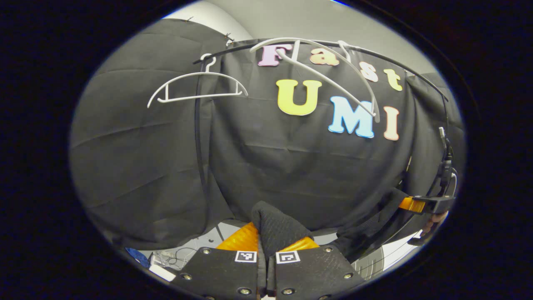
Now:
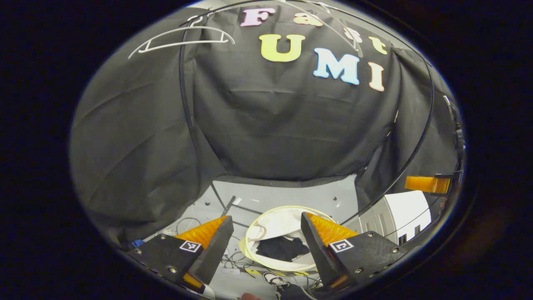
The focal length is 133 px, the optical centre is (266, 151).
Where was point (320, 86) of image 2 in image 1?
[334, 142]
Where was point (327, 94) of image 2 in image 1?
[341, 151]
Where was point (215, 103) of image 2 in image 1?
[230, 153]
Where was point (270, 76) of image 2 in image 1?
[285, 131]
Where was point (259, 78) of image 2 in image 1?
[275, 134]
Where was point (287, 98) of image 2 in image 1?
[300, 156]
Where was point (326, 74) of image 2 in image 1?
[341, 129]
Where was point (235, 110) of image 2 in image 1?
[249, 164]
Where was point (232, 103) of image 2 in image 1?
[247, 156]
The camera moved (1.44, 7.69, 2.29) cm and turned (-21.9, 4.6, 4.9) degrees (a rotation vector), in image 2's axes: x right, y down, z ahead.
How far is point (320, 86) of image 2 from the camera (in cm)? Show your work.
Same point in image 1: (334, 142)
Lens distortion: too large to triangulate
Depth ≈ 61.5 cm
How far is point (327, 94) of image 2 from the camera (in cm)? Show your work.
Same point in image 1: (341, 151)
Lens distortion: too large to triangulate
Depth ≈ 63.4 cm
